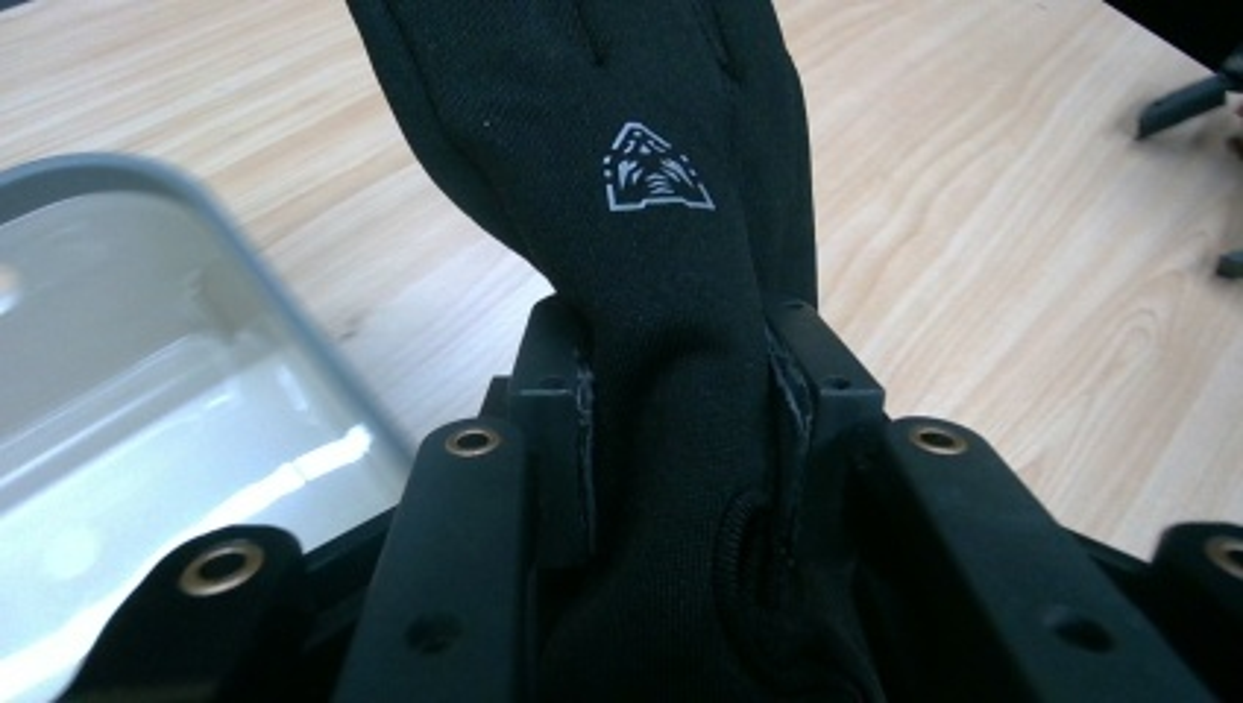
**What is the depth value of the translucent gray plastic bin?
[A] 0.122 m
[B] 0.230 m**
B

